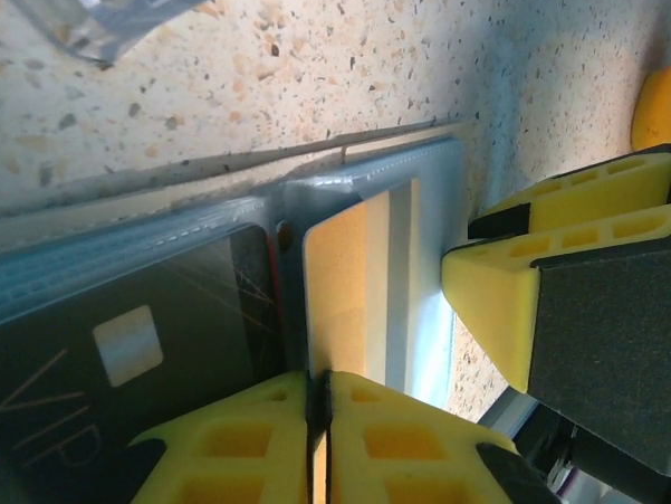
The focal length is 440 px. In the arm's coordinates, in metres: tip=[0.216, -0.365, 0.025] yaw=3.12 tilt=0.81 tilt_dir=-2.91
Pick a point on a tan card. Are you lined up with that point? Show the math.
Tan card: at (347, 281)
Going straight down, the gripper lands at: (291, 377)
Offset right in the image ≈ 0.015 m
Offset up in the image ≈ 0.021 m
Image right, in the arm's axes = (cos(yaw), sin(yaw)) = (cos(3.12), sin(3.12)) = (-1.000, 0.022)
Image up, in the arm's axes = (-sin(yaw), cos(yaw)) = (-0.022, -1.000)
Move = offset right × image right + offset up × image up = 0.015 × (-1.000, 0.022) + 0.021 × (-0.022, -1.000) = (-0.015, -0.021) m
Goal = tip + move = (0.216, -0.365) + (-0.015, -0.021) = (0.201, -0.386) m
Distance to move = √((-0.015)² + (-0.021)²) = 0.026 m
Lined up (within 0.02 m)? 0.026 ≥ 0.02, so no
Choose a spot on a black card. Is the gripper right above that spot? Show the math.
Black card: at (124, 348)
Going straight down, the gripper lands at: (291, 377)
Offset right in the image ≈ -0.036 m
Offset up in the image ≈ 0.023 m
Image right, in the arm's axes = (cos(yaw), sin(yaw)) = (cos(3.12), sin(3.12)) = (-1.000, 0.022)
Image up, in the arm's axes = (-sin(yaw), cos(yaw)) = (-0.022, -1.000)
Move = offset right × image right + offset up × image up = -0.036 × (-1.000, 0.022) + 0.023 × (-0.022, -1.000) = (0.035, -0.024) m
Goal = tip + move = (0.216, -0.365) + (0.035, -0.024) = (0.251, -0.389) m
Distance to move = √(0.035² + (-0.024)²) = 0.042 m
Lined up (within 0.02 m)? 0.042 ≥ 0.02, so no
